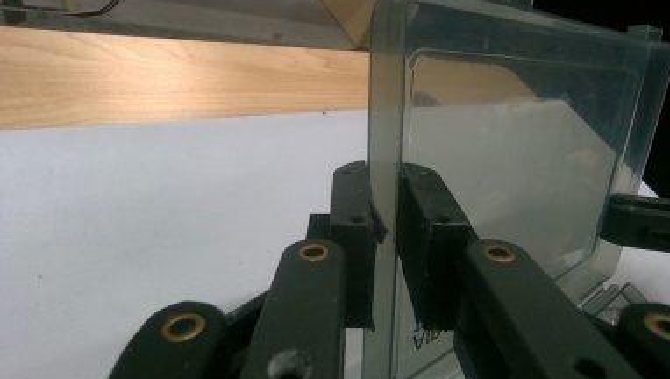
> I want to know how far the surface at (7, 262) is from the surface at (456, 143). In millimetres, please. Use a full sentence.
The distance of the surface at (7, 262) from the surface at (456, 143) is about 167 mm.
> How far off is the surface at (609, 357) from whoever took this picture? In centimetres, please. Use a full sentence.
The surface at (609, 357) lies at roughly 4.8 cm from the camera.
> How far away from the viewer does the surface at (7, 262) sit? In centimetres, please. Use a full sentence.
Along the camera's viewing axis, the surface at (7, 262) is 13.8 cm out.
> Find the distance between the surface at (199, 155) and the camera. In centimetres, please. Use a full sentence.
The distance from the camera to the surface at (199, 155) is 20.2 cm.
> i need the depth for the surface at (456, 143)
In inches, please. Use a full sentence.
The estimated depth of the surface at (456, 143) from the camera is 5.4 in.
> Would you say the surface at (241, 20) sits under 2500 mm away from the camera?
Yes.
